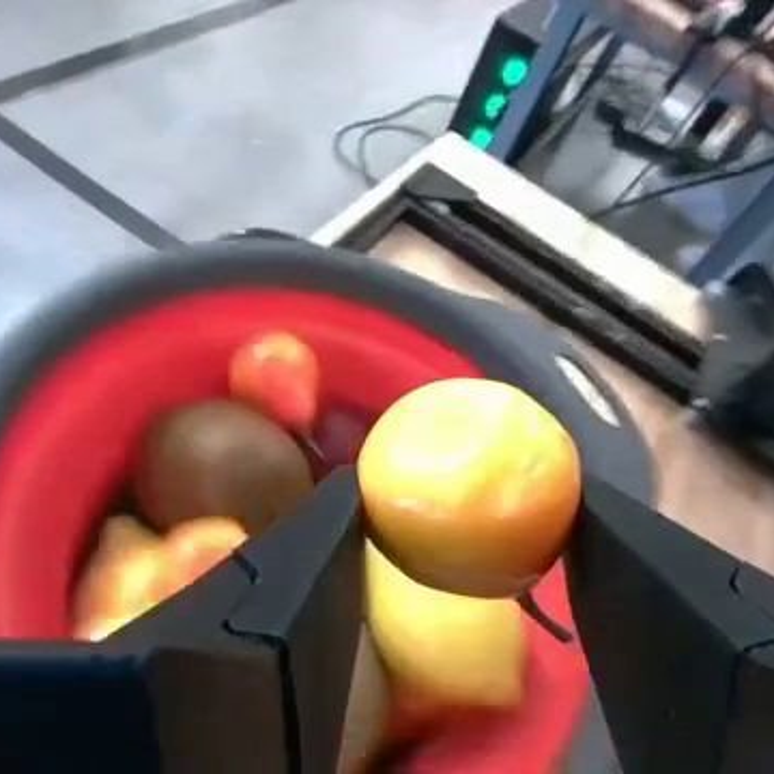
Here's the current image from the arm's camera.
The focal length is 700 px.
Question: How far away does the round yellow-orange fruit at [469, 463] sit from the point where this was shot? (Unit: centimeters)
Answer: ~8.8 cm

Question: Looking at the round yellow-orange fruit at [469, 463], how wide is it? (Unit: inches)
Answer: ~1.1 in

